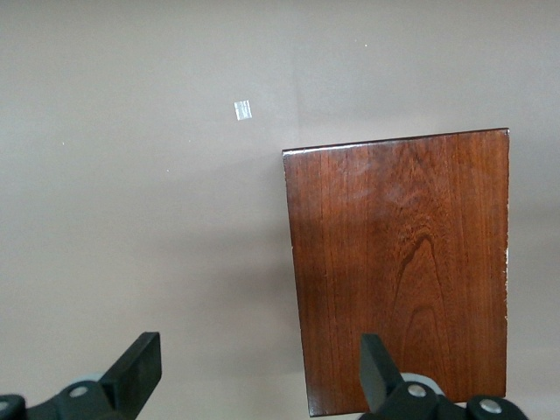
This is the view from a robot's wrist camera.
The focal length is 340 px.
Depth comparison between point x=246, y=240 and point x=493, y=167: which is farther? Tell me briefly.
Answer: For point x=246, y=240 versus point x=493, y=167, the deeper object is point x=246, y=240.
Depth comparison between point x=25, y=314 and point x=459, y=381: which is farther? Tell me briefly.
Answer: For point x=25, y=314 versus point x=459, y=381, the deeper object is point x=25, y=314.
Distance of point x=295, y=41 from the lens? Tell me briefly.
Answer: Point x=295, y=41 has a depth from the camera of 21.8 in.
